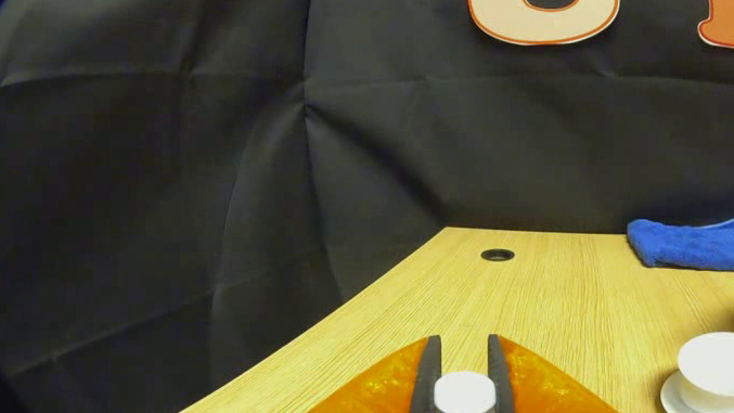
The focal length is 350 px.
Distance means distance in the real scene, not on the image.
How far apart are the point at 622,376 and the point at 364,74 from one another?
26.55 inches

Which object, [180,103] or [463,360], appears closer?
[463,360]

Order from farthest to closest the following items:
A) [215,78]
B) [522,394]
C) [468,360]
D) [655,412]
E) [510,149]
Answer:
[510,149], [215,78], [468,360], [655,412], [522,394]

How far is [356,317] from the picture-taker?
369 mm

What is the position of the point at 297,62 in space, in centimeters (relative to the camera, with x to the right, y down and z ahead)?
(-15.4, -31.7, 63.1)

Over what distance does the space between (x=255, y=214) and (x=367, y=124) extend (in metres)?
0.288

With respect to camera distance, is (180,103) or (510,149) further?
(510,149)

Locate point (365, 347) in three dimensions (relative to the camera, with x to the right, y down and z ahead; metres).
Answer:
(-0.008, 0.151, 0.306)

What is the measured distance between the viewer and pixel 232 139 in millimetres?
531

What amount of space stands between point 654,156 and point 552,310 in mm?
377

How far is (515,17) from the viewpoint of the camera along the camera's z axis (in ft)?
1.616

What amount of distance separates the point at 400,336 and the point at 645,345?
247 millimetres

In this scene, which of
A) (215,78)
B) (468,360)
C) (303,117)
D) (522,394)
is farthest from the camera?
(303,117)

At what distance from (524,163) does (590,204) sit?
0.508 feet

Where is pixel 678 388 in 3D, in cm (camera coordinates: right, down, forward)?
(20.6, 15.7, 13.8)

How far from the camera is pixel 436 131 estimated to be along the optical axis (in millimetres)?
635

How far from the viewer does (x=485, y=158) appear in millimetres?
613

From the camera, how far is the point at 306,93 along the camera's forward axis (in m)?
0.668

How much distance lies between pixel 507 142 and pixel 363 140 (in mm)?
281

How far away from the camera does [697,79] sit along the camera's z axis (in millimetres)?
335

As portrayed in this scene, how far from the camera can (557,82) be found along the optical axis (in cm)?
49.4

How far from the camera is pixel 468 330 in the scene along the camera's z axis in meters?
0.330

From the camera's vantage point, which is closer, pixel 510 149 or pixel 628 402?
pixel 628 402
